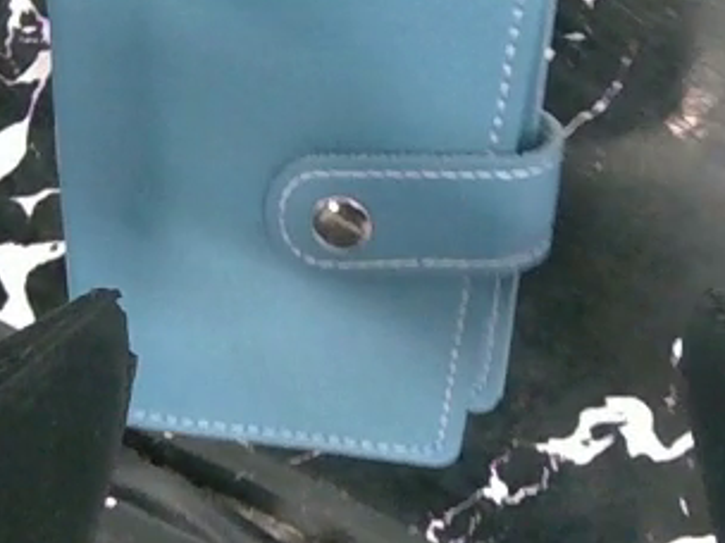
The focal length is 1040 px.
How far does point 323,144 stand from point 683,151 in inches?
2.50

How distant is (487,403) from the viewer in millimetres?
199

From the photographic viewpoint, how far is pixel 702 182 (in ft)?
0.584

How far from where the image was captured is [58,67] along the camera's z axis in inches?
6.26

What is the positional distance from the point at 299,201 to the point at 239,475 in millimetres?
88

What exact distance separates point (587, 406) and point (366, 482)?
0.165 ft

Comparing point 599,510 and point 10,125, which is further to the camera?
point 599,510

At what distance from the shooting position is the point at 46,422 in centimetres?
12.0

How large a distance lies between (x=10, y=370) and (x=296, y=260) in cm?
6.6

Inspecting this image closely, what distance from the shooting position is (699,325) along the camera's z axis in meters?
0.142

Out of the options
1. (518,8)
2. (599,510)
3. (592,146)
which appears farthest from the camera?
(599,510)

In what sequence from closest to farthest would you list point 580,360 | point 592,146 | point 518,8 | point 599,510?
point 518,8 < point 592,146 < point 580,360 < point 599,510

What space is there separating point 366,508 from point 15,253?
3.60 inches

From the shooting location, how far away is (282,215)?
6.53 inches

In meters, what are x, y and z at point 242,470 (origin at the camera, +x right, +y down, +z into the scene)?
(-0.026, 0.042, 0.229)

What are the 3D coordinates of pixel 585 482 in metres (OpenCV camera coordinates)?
(0.047, 0.044, 0.219)

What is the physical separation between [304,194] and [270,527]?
0.105 metres

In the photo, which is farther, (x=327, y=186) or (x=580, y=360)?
(x=580, y=360)

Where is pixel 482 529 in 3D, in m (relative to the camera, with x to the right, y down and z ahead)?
(0.027, 0.056, 0.229)

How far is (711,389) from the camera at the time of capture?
0.137 metres

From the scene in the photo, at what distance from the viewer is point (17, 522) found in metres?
0.113

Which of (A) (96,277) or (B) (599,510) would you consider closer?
(A) (96,277)

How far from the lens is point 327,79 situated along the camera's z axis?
0.506 ft
